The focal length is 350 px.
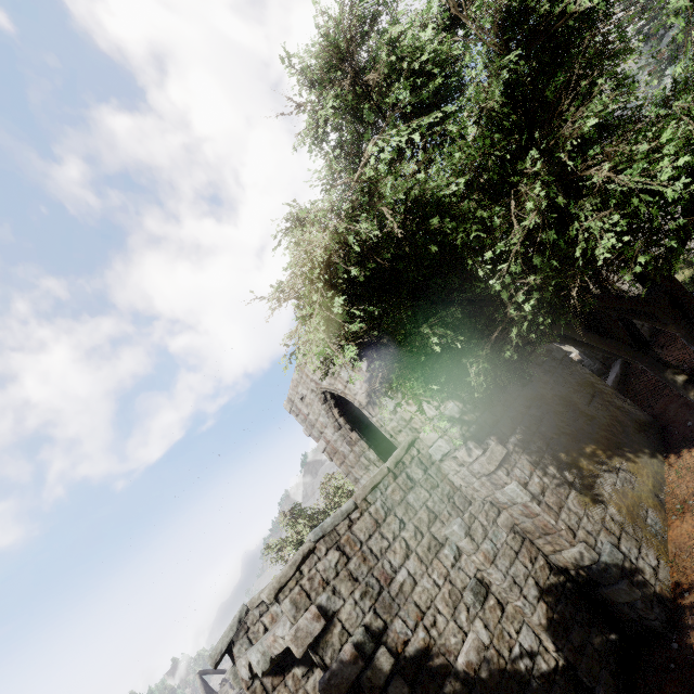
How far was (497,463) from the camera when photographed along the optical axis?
783cm

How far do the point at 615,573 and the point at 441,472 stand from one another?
3.74 meters

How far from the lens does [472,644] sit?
6578 mm

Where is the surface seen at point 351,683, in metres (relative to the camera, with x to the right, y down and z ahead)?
(0.08, 5.56, 5.73)

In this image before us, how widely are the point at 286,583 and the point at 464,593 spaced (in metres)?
3.66

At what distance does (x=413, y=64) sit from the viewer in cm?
504

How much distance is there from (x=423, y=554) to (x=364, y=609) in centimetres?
167

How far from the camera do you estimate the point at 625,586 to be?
22.1 ft

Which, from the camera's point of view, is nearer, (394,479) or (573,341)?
(573,341)

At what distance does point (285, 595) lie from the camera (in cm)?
634

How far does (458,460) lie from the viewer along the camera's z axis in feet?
27.9

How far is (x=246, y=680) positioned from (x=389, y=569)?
4321 millimetres

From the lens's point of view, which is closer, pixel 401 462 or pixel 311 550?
pixel 311 550

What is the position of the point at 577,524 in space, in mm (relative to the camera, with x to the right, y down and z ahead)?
(4955, 3812, 7461)

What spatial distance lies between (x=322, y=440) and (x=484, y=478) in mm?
6365

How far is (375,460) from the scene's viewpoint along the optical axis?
11.3 metres

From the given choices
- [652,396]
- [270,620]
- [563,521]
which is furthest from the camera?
[652,396]

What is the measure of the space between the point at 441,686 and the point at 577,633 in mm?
3080

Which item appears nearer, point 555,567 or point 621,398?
point 555,567

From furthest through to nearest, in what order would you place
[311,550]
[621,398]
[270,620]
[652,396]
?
[652,396], [621,398], [270,620], [311,550]

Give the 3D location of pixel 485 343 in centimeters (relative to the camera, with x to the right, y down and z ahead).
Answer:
(233, -6, 586)

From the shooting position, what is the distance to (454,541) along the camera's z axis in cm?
775

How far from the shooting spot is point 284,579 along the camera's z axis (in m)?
6.47
